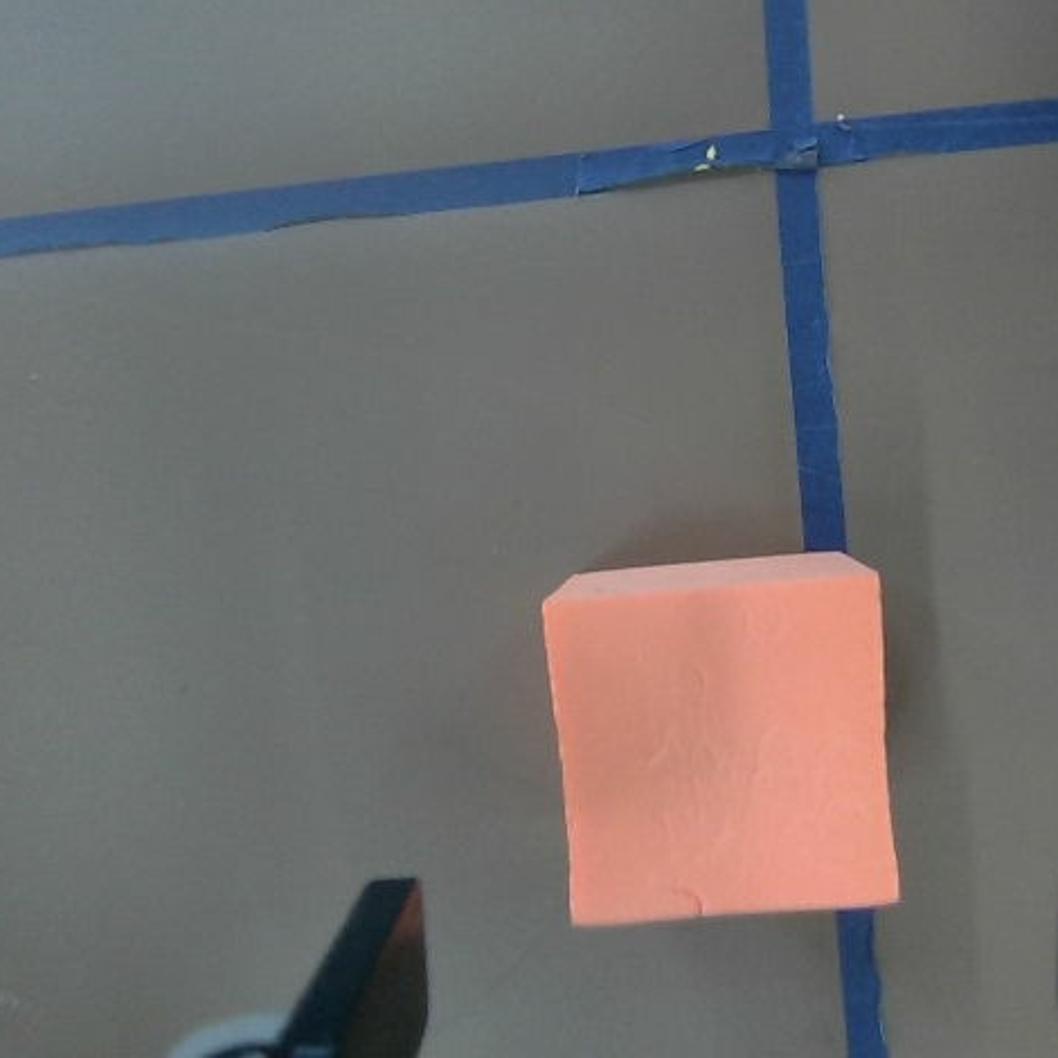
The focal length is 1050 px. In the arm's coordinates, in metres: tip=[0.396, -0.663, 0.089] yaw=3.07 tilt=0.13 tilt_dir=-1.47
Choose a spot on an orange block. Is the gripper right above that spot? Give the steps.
Orange block: at (719, 739)
Where the gripper would land: (729, 848)
Error right in the picture ~ -0.001 m
Error up in the picture ~ 0.019 m
Picture right, in the arm's axes = (cos(yaw), sin(yaw)) = (cos(3.07), sin(3.07)) = (-0.997, 0.072)
Picture up, in the arm's axes = (-sin(yaw), cos(yaw)) = (-0.072, -0.997)
Move = error right * picture right + error up * picture up = -0.001 * (-0.997, 0.072) + 0.019 * (-0.072, -0.997) = (0.000, -0.019) m
Goal = tip + move = (0.396, -0.663) + (0.000, -0.019) = (0.396, -0.682) m
Length of the move = sqrt(0.000**2 + (-0.019)**2) = 0.019 m
Lined up (within 0.02 m)? 0.019 < 0.02, so yes
